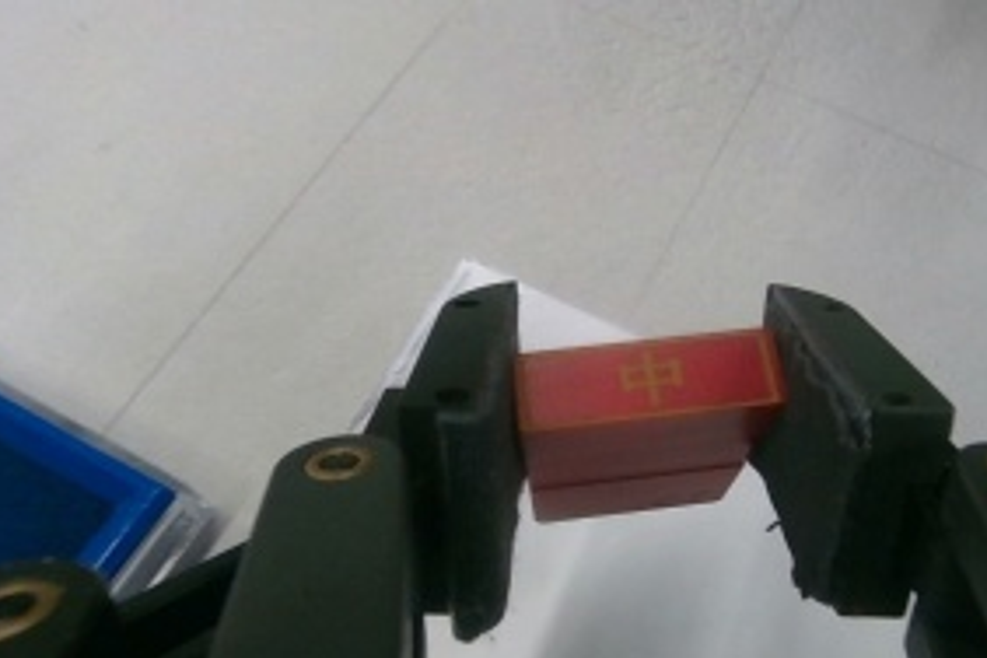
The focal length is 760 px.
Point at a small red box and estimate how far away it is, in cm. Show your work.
Location: (642, 411)
Edges: (524, 438), (774, 410)
Apparent span = sqrt((774 - 524)^2 + (438 - 410)^2) = 252 px
Physical span: about 3.4 cm
Depth = focal length * physical span / apparent span = 760 * 3.4 / 252 = 10.3 cm
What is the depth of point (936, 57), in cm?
23.5
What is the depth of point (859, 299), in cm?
19.6
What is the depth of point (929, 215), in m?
0.209
